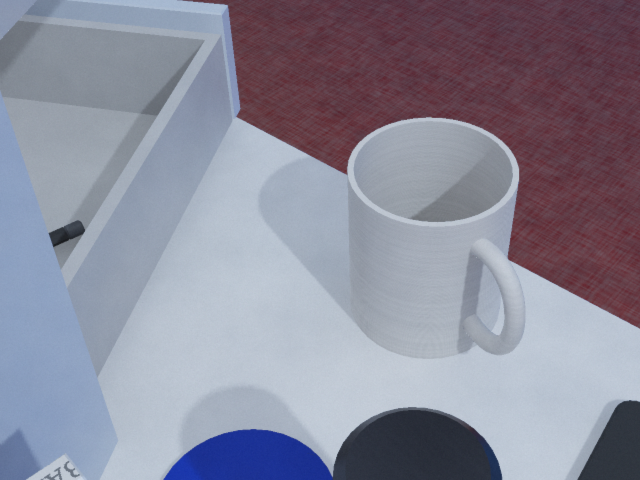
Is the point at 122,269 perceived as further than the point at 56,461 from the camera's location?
Yes

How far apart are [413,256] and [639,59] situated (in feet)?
6.378

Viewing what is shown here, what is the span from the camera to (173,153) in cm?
52.5

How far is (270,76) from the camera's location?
7.182ft

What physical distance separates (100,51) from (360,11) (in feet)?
6.150

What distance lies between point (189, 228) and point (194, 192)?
0.023 m

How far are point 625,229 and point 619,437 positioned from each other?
1407mm

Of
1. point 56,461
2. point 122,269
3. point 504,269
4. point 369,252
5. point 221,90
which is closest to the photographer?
point 56,461

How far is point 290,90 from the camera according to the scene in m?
2.144

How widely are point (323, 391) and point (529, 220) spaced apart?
54.64 inches

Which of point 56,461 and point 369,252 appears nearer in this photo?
point 56,461

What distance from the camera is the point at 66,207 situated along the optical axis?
559 mm

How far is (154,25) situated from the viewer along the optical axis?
0.583 metres

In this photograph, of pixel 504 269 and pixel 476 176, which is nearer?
pixel 504 269

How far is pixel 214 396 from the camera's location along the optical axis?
47.0 centimetres

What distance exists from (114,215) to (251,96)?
1.705 metres

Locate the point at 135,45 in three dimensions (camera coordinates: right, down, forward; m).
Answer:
(-0.119, -0.126, 0.587)

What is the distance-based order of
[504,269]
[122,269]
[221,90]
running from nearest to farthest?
1. [504,269]
2. [122,269]
3. [221,90]

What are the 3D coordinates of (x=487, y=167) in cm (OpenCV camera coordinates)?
(8.7, -3.8, 47.4)

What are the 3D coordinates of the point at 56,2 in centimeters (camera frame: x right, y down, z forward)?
(-17.1, -15.4, 58.9)

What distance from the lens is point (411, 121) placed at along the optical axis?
474 mm

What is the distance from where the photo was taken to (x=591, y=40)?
2250 millimetres

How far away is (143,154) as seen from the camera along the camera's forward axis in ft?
1.606
